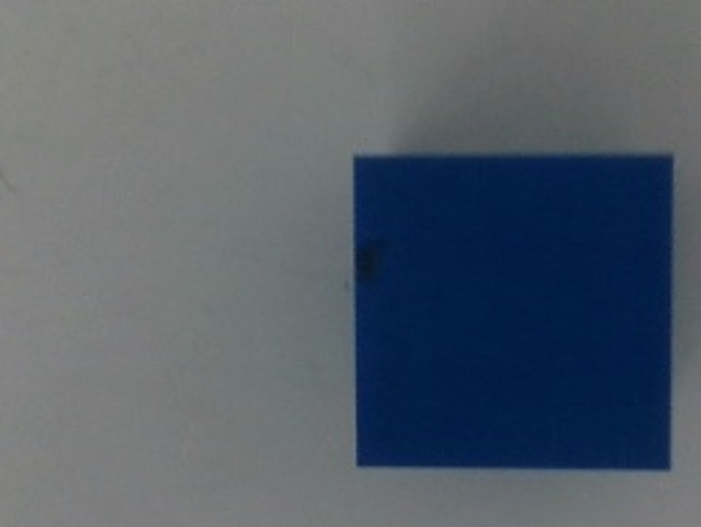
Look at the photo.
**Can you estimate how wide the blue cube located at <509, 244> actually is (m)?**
0.048

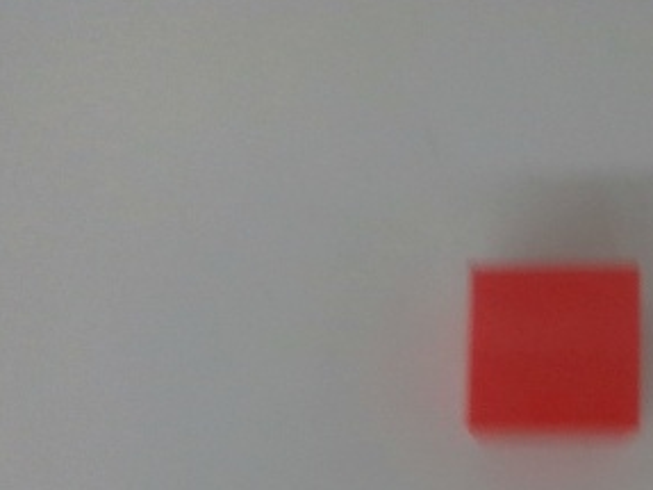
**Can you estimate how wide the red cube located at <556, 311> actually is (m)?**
0.047

